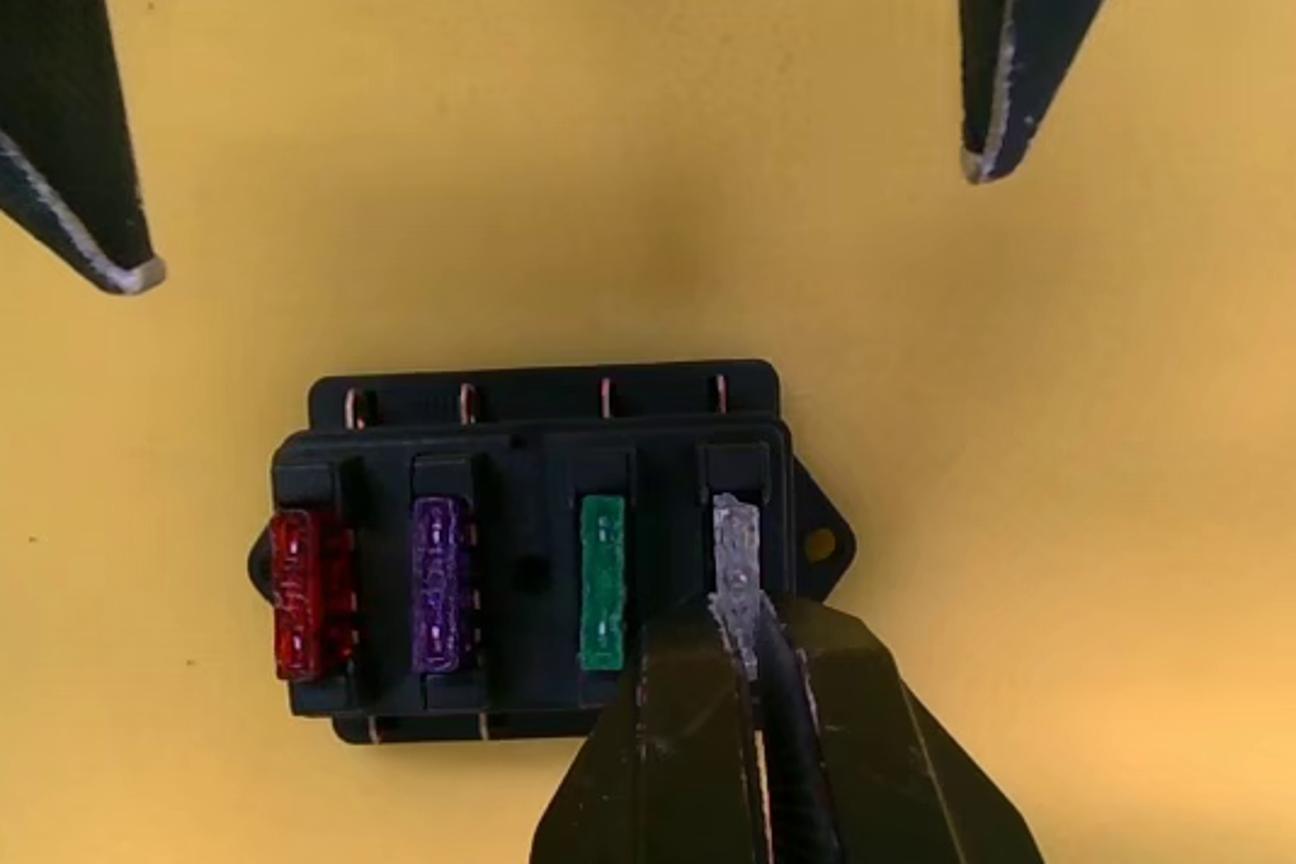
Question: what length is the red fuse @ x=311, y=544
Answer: 2.1 cm

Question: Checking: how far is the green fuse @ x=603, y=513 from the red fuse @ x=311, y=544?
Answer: 3.6 cm

